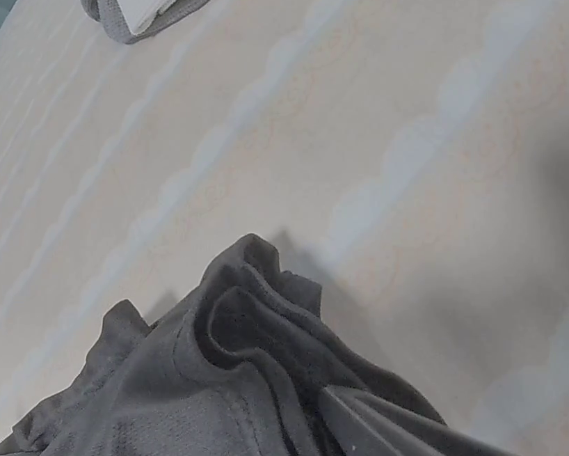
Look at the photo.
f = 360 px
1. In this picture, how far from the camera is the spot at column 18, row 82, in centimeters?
41.2cm
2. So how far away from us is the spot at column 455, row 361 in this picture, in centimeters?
10.5cm
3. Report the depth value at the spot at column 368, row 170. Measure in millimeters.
133mm
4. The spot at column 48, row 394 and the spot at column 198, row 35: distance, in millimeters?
249mm
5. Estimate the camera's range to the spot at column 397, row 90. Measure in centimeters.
13.4cm
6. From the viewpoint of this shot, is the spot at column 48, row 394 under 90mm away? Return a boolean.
False
